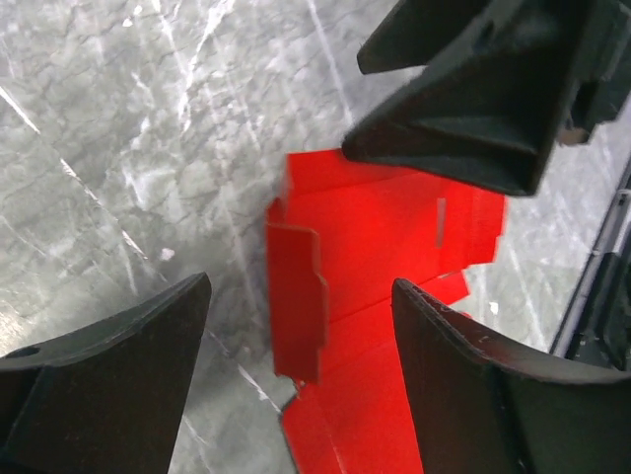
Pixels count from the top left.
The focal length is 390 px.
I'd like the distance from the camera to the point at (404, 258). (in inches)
9.7 inches
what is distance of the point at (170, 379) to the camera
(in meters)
0.112 meters
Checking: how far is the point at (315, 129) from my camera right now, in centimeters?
24.4 centimeters
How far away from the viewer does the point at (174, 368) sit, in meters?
0.114 meters
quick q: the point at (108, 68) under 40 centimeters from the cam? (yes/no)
yes
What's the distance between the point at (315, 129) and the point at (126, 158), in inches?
4.4 inches
